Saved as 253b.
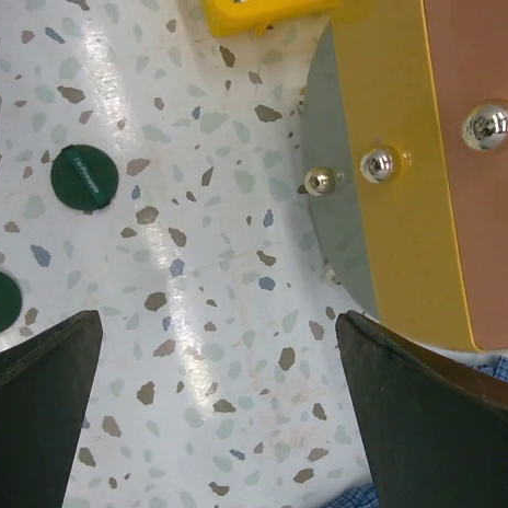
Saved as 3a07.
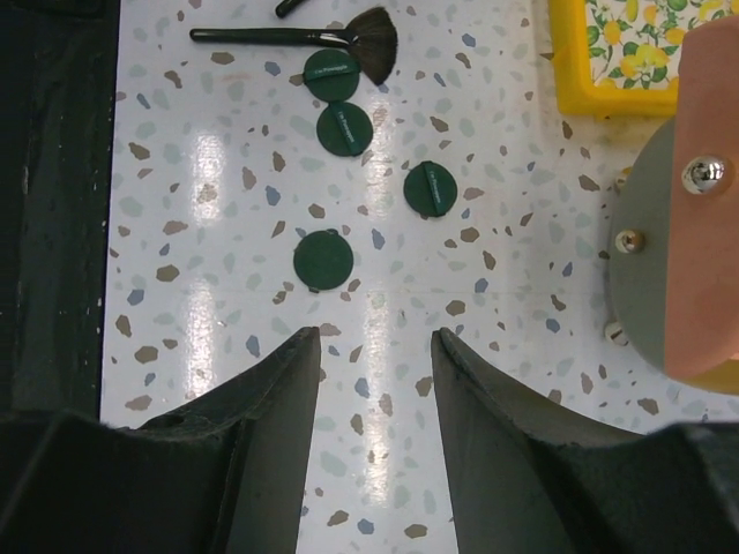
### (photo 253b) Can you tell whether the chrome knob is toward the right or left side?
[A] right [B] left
A

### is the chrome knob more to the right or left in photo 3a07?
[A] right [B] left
A

